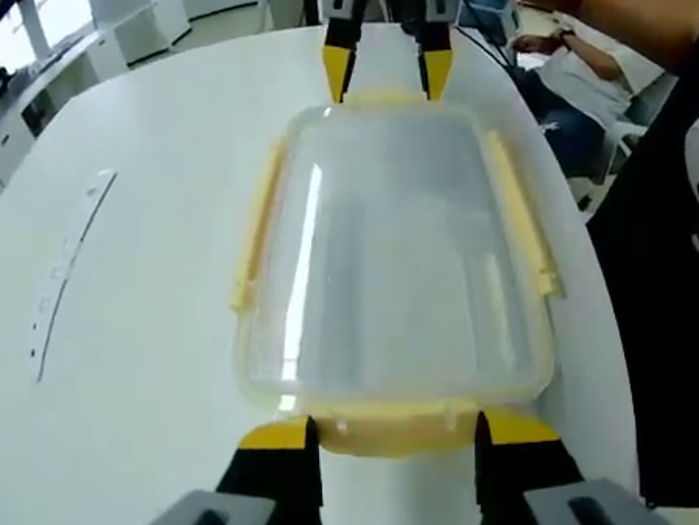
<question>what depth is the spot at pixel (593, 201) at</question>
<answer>112.9 centimetres</answer>
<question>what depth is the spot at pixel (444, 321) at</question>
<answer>21.9 centimetres</answer>
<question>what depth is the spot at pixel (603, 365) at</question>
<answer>18.6 centimetres</answer>
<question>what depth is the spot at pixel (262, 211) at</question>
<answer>16.9 centimetres</answer>
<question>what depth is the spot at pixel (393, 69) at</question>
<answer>42.3 centimetres</answer>
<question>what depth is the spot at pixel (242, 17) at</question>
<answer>291.0 centimetres</answer>
